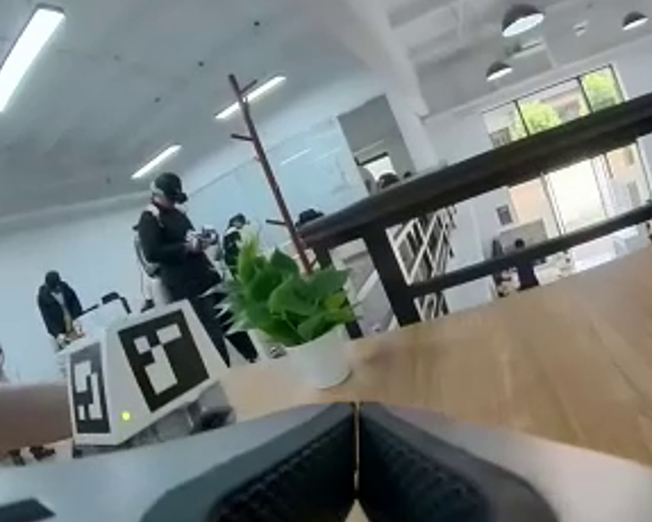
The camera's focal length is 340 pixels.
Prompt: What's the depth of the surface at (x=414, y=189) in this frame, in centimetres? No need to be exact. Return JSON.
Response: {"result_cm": 67}

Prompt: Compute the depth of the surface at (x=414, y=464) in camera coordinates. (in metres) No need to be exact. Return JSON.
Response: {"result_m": 0.08}

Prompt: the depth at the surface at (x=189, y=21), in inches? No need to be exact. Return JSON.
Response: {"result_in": 125}

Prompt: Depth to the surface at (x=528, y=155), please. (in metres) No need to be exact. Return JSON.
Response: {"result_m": 0.58}

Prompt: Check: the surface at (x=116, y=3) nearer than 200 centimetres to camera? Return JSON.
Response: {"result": false}

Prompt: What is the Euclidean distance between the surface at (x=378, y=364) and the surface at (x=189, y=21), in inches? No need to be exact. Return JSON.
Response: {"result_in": 164}

